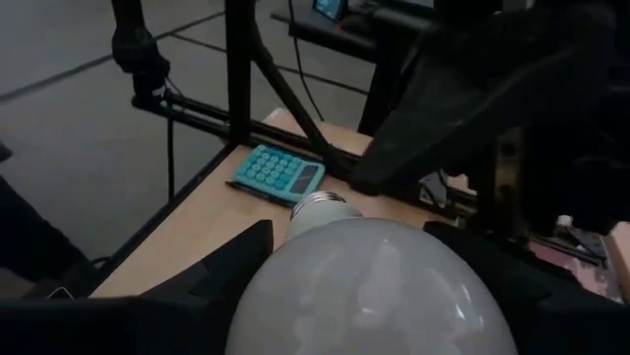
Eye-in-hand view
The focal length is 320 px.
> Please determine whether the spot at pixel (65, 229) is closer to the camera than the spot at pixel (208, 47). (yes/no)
yes
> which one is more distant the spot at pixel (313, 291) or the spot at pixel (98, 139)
spot at pixel (98, 139)
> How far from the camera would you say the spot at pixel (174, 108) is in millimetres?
748
